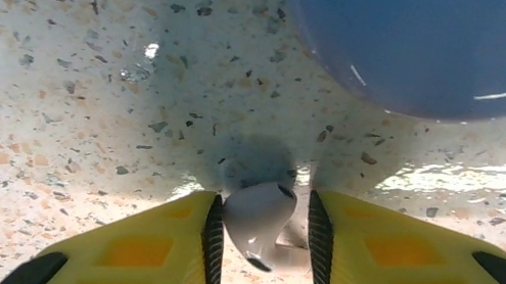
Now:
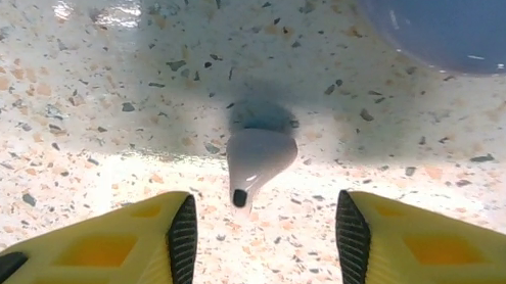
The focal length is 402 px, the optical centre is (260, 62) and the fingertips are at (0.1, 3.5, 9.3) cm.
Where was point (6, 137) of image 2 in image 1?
[18, 206]
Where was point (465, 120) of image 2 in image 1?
[484, 154]
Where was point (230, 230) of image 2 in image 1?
[250, 281]
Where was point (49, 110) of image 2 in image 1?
[50, 179]
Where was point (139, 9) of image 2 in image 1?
[110, 77]
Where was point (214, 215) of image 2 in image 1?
[230, 267]
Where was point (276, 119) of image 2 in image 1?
[272, 170]
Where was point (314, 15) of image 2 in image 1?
[287, 63]
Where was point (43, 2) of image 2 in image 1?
[21, 80]
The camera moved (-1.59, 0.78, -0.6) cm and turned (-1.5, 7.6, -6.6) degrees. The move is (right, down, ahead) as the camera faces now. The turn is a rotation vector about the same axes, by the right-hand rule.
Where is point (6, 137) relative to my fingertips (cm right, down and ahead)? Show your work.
In image 1: (18, 206)
Lens distortion: small
With the camera's turn undone = (18, 206) rotated by (1.5, -7.6, 6.6) degrees = (-75, 173)
Parallax in x = -75 - 6 = -81 px
Pixels from centre = -75 - 260 = -335 px
Depth = (focal length * move right - pixels from centre * move ahead) / parallax = (402 * (-1.59) - (-335) * (-0.6)) / (-81) = (-639.18 - 201) / (-81) = -840.18 / (-81) = 10.4 cm
Right of the camera = (x - centre x) * depth / focal length = (6 - 260) * 10.4 / 402 = -6.6 cm
Down from the camera = (y - centre y) * depth / focal length = (137 - 62) * 10.4 / 402 = 1.9 cm
From the fingertips = (right, down, depth) - fingertips = (-6.6, 1.9, 10.4) - (0.1, 3.5, 9.3) = (-6.7, -1.6, 1.1) cm
If I closed now, would that point be between the fingertips? no
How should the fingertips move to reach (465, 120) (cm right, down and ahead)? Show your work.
In image 1: (484, 154)
Lens distortion: small
With the camera's turn undone = (484, 154) rotated by (1.5, -7.6, 6.6) degrees = (407, 158)
Parallax in x = 407 - 465 = -58 px
Pixels from centre = 407 - 260 = 147 px
Depth = (focal length * move right - pixels from centre * move ahead) / parallax = (402 * (-1.59) - 147 * (-0.6)) / (-58) = (-639.18 - (-88.2)) / (-58) = -550.98 / (-58) = 9.5 cm
Right of the camera = (x - centre x) * depth / focal length = (465 - 260) * 9.5 / 402 = 4.8 cm
Down from the camera = (y - centre y) * depth / focal length = (120 - 62) * 9.5 / 402 = 1.4 cm
From the fingertips = (right, down, depth) - fingertips = (4.8, 1.4, 9.5) - (0.1, 3.5, 9.3) = (4.7, -2.1, 0.2) cm
If I closed now, would that point be between the fingertips? maybe
